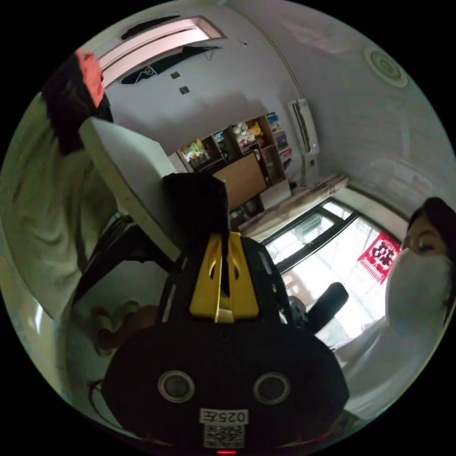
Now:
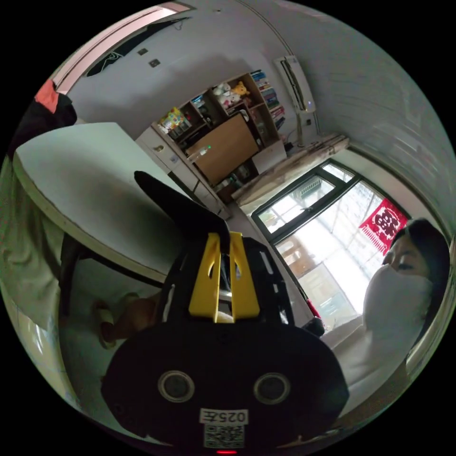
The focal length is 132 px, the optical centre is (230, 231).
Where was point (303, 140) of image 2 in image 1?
[306, 180]
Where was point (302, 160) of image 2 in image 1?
[305, 199]
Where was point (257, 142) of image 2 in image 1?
[266, 180]
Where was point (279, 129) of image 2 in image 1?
[286, 169]
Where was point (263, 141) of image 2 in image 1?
[271, 179]
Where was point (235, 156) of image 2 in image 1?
[245, 192]
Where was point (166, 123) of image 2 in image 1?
[188, 152]
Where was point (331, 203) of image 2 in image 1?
[330, 239]
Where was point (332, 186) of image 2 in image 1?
[331, 223]
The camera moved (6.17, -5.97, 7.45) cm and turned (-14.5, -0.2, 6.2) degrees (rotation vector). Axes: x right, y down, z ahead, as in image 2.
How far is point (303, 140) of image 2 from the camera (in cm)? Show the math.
In image 1: (306, 180)
Lens distortion: too large to triangulate
Estimated depth ≈ 181.8 cm
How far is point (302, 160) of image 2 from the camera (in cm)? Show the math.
In image 1: (305, 199)
Lens distortion: too large to triangulate
Estimated depth ≈ 144.9 cm
